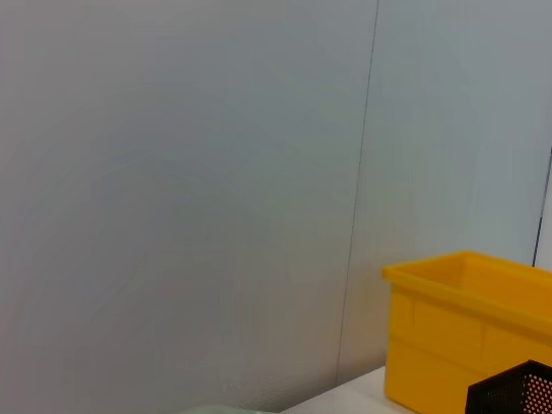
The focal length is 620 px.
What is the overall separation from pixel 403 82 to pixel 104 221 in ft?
1.038

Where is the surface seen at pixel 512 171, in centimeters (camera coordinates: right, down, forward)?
(28.9, -4.3, 75.9)

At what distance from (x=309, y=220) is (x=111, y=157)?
19.5cm

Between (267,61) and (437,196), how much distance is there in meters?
0.281

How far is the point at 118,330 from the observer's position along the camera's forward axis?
0.411 meters

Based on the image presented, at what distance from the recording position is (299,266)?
0.523 metres

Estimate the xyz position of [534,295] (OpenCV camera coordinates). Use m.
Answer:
(0.233, 0.080, 0.563)

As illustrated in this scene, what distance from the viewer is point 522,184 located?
0.783m

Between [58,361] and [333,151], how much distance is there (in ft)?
0.886

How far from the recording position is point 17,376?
370 millimetres

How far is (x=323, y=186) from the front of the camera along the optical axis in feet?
1.716

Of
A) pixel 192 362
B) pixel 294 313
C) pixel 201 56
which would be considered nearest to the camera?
pixel 201 56

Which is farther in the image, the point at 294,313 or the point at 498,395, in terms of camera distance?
the point at 294,313

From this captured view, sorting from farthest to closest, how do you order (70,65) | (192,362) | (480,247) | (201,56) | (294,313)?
(480,247) → (294,313) → (192,362) → (201,56) → (70,65)

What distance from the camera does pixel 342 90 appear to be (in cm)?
51.8

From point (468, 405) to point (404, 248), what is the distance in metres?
0.295

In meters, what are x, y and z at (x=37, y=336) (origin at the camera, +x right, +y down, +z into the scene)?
(-0.142, 0.077, 0.373)

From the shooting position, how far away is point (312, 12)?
47.6cm

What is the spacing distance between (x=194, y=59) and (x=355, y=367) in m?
0.349

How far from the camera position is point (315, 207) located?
521mm

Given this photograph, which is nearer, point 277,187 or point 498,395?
point 498,395

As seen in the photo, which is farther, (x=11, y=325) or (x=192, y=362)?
(x=192, y=362)

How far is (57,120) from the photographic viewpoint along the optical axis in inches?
13.95
